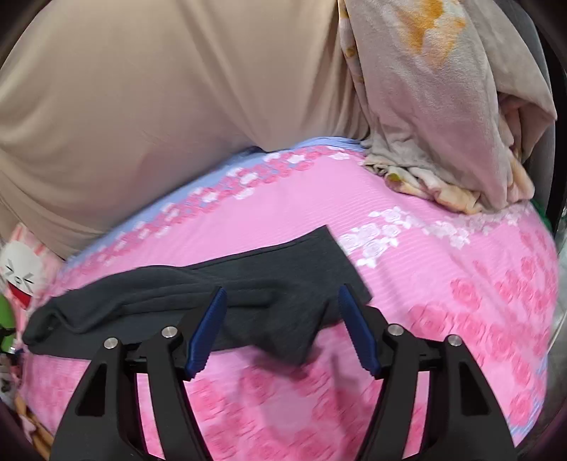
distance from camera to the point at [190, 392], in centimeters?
Approximately 14.9 cm.

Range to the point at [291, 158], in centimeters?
Approximately 43.5 cm.

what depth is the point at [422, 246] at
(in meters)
Approximately 0.191 m.

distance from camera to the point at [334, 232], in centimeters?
Approximately 25.1 cm.

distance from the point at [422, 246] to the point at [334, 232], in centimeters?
Approximately 10.4 cm.

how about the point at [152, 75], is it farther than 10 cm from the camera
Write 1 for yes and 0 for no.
1

